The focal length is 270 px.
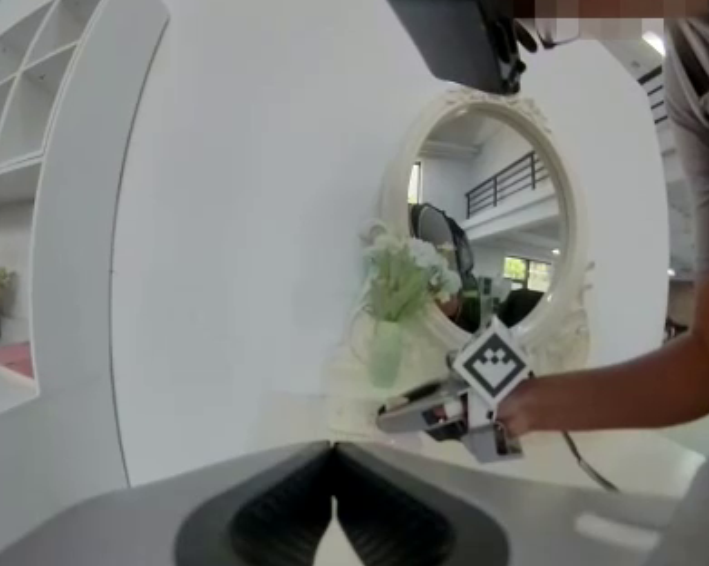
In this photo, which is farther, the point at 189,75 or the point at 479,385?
the point at 189,75

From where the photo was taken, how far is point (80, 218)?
448 millimetres

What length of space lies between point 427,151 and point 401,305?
15.64 inches

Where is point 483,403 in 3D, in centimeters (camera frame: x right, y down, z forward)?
(14.1, 12.7, 26.8)

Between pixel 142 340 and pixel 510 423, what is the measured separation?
0.835m

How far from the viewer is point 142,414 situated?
611 millimetres

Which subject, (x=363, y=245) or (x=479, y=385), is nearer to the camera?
(x=479, y=385)

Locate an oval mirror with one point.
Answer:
(490,233)

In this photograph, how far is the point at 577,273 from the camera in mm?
705

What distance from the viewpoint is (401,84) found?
66.3 cm

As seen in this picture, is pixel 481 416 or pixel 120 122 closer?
pixel 481 416

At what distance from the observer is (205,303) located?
0.630 meters

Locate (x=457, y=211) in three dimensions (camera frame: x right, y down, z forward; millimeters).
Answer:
(269, -187, 694)

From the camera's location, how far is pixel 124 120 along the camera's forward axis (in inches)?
21.08

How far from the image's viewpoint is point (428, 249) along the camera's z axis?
0.614 meters

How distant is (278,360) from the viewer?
2.148 feet

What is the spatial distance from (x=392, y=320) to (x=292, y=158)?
466mm

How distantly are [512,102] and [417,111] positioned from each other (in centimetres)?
28.4
